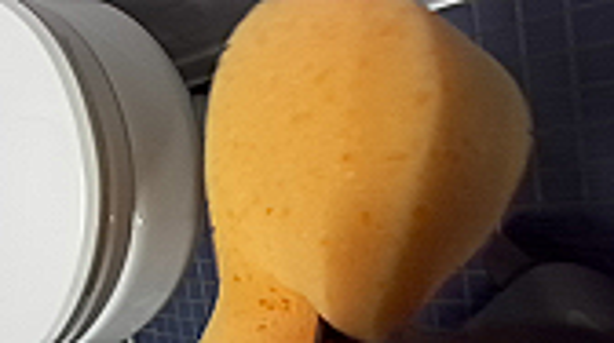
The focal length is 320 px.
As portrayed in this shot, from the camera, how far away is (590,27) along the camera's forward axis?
0.40m

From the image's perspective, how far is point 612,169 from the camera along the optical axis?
0.41m

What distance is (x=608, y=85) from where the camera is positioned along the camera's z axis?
40.3 centimetres
